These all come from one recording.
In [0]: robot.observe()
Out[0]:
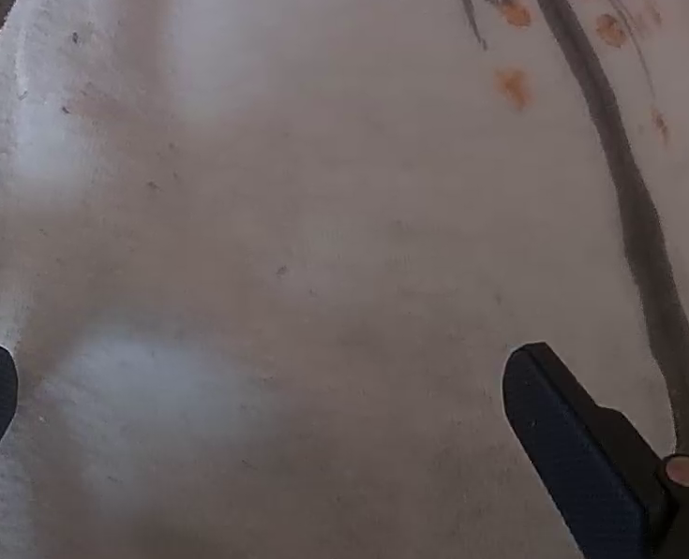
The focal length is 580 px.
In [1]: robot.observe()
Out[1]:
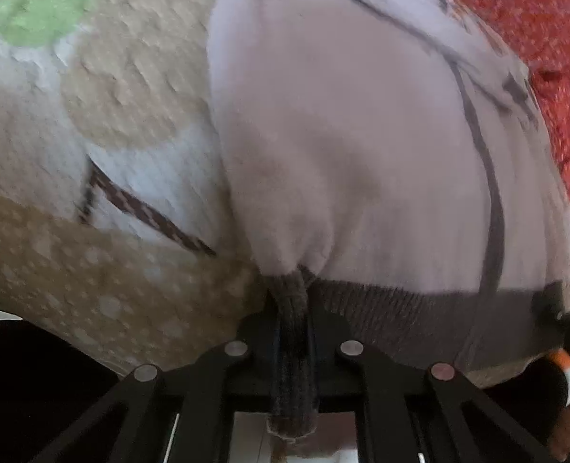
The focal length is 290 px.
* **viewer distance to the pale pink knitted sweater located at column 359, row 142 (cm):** 13
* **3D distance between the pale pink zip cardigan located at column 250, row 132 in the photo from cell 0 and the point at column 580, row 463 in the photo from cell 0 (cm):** 11
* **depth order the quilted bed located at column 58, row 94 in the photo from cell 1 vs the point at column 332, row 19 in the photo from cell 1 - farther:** point at column 332, row 19 in the photo from cell 1
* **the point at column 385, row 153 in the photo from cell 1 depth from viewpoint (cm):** 14
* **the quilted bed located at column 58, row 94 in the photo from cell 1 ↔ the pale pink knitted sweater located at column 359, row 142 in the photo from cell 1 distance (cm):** 14
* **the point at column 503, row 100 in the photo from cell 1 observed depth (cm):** 27
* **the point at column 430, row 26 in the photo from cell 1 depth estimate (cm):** 23
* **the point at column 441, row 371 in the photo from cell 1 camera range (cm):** 6
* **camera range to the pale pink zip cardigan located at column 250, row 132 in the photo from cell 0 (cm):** 15
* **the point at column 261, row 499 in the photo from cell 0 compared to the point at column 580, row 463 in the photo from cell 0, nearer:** point at column 580, row 463 in the photo from cell 0
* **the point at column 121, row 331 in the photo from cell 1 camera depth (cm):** 9
